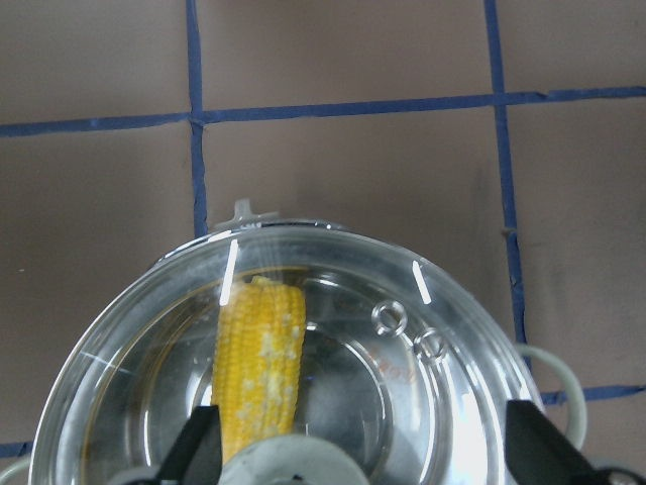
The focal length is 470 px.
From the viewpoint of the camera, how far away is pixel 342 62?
1.225 ft

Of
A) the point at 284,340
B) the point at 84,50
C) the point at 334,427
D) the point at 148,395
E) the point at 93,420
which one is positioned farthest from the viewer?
the point at 84,50

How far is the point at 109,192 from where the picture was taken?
35.8 cm

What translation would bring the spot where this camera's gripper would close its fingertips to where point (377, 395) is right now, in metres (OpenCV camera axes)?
(0.024, 0.047, 0.162)

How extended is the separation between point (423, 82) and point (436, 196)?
92mm

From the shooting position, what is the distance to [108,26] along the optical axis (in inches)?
14.41

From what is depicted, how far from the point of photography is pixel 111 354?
22.6 cm

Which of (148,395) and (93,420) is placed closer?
(93,420)

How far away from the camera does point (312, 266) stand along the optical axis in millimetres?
240

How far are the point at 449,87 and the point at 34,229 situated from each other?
34.0 cm

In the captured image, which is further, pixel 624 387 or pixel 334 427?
pixel 624 387

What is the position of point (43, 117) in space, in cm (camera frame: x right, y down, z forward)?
(-21.6, -9.6, 35.9)

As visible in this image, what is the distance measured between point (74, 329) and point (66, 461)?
151 millimetres

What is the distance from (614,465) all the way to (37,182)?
1.621 ft

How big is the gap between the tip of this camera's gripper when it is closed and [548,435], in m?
0.06

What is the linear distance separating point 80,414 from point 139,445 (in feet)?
0.25

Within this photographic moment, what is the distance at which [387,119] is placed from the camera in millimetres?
372

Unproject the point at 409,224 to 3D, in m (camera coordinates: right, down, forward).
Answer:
(0.066, -0.014, 0.368)

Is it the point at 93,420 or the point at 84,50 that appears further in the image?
the point at 84,50

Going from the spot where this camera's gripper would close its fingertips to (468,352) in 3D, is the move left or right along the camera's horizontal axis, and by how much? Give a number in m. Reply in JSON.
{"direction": "right", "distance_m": 0.061}

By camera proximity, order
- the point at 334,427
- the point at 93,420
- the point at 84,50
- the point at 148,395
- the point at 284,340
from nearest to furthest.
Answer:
1. the point at 93,420
2. the point at 284,340
3. the point at 148,395
4. the point at 334,427
5. the point at 84,50

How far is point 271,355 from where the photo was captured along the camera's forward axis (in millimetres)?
265

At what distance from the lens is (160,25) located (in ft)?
1.21

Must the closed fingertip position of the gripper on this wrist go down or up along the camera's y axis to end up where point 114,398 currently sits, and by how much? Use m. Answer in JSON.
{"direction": "down", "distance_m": 0.025}

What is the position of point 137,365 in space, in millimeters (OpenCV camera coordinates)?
(-104, 68, 260)

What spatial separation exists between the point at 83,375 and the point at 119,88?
0.775 feet

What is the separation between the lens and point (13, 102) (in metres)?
0.36
